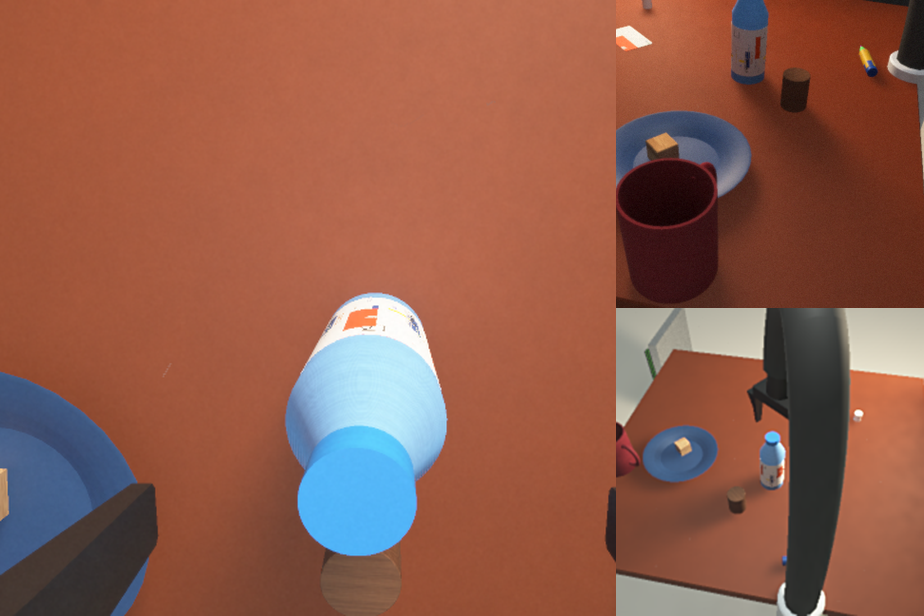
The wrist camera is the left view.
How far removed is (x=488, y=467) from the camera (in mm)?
283

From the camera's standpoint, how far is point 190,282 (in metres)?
0.290

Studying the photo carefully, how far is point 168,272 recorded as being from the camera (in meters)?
0.291

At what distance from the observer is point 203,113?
271 millimetres

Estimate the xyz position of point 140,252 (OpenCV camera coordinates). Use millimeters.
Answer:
(-89, -31, 291)

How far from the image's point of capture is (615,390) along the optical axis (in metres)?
0.262

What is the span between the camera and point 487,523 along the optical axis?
289 millimetres

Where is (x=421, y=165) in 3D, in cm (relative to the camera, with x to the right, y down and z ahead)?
(6.0, -7.5, 25.7)

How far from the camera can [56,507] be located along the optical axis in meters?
0.326

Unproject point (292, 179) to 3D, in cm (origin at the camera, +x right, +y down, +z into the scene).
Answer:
(-0.7, -6.8, 27.0)

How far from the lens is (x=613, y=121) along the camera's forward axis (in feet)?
0.778

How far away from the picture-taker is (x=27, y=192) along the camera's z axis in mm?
295
